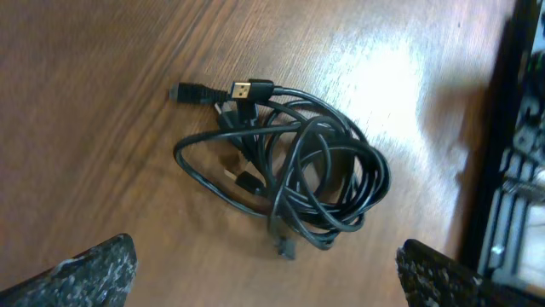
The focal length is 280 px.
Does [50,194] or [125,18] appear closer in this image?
[50,194]

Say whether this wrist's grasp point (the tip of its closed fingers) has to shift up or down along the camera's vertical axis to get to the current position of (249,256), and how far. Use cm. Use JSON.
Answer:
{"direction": "down", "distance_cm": 5.0}

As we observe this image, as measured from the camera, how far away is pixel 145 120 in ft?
0.699

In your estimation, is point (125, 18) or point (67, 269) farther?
point (125, 18)

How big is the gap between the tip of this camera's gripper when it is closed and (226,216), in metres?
0.135

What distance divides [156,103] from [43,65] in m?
0.079

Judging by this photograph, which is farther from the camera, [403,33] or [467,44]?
[467,44]

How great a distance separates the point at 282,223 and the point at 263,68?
0.136 m

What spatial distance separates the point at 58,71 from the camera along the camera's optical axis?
19.9 centimetres

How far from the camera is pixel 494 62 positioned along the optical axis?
340mm

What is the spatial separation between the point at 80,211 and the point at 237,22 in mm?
195

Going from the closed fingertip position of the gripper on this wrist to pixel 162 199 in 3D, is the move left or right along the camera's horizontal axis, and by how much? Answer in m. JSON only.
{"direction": "left", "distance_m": 0.084}

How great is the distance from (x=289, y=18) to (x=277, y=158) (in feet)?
0.434

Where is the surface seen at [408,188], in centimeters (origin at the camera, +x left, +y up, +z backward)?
(-13.8, -3.5, -28.2)

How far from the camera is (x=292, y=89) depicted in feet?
0.777

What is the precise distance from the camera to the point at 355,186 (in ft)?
0.826

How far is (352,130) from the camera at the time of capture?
26.0cm

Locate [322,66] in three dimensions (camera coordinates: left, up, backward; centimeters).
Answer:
(-4.7, 8.3, -26.4)

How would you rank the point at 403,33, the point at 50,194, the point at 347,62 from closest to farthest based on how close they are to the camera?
the point at 50,194 < the point at 347,62 < the point at 403,33

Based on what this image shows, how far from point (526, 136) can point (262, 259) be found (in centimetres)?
31.7

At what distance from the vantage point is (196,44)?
230 mm

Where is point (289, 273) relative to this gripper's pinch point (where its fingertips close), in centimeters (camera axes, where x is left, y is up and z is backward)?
(-1.5, -6.8, -14.1)

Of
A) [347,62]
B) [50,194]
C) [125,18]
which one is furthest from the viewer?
[347,62]

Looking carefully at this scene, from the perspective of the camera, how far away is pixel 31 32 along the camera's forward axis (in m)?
0.196

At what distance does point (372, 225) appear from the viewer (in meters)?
0.265

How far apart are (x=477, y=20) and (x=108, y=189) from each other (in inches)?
17.32

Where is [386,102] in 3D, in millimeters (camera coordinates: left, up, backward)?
(-116, 53, -283)
